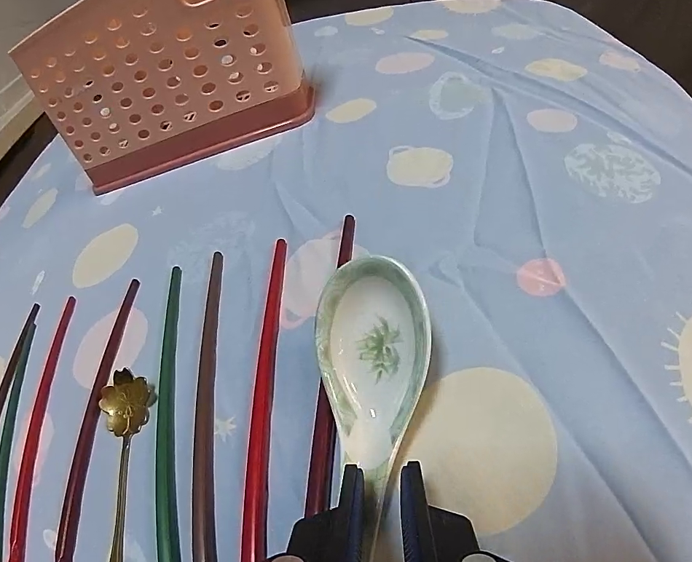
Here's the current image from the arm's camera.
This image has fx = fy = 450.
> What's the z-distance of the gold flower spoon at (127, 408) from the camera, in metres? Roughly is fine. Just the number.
0.16
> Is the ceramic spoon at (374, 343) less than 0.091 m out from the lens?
Nope.
